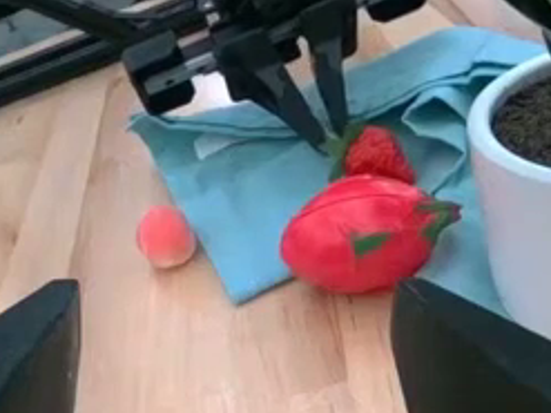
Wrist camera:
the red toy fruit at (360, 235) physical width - 5.4cm
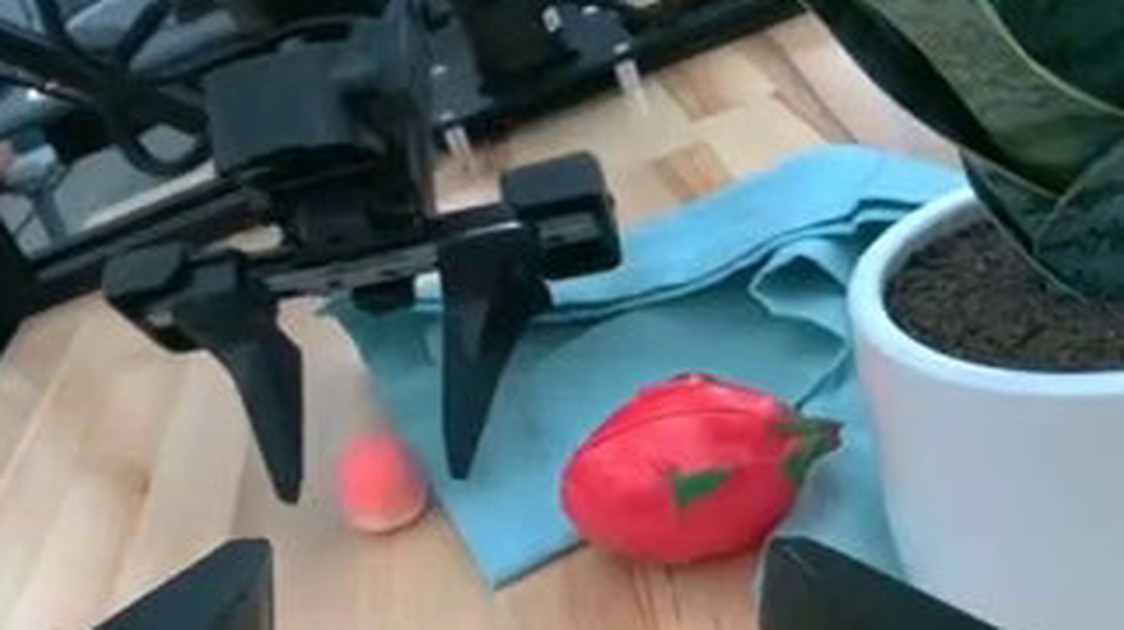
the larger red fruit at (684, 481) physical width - 5.4cm
